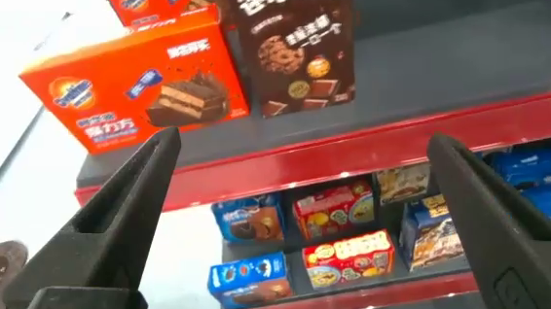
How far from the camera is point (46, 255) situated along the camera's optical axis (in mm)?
73

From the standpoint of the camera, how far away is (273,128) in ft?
0.952

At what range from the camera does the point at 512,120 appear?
10.50 inches

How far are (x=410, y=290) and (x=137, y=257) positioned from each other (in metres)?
0.564

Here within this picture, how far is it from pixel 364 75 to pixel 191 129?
0.576 ft

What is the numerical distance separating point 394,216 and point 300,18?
501 millimetres

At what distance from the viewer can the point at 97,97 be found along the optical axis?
0.280 m

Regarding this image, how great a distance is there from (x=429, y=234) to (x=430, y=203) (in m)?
0.047

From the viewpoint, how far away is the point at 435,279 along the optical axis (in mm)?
536

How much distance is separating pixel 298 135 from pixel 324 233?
1.315ft

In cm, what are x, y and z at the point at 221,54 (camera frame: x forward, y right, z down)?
(26.8, -4.4, -8.2)

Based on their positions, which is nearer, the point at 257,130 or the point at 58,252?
the point at 58,252

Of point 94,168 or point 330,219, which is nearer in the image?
point 94,168

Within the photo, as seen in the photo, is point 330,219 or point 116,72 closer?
point 116,72

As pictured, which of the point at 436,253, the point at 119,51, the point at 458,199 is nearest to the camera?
the point at 458,199

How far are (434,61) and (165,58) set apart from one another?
247 millimetres

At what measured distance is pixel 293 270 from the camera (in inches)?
22.67

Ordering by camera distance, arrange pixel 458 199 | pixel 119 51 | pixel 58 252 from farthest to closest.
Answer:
1. pixel 119 51
2. pixel 458 199
3. pixel 58 252

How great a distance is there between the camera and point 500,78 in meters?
0.279

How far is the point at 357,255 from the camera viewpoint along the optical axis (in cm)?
51.3

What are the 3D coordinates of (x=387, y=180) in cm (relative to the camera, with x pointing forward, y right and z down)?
(60.9, 21.2, 4.9)

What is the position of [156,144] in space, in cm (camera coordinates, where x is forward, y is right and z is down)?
(11.4, -4.2, -0.4)

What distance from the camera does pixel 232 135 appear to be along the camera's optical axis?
29.7cm
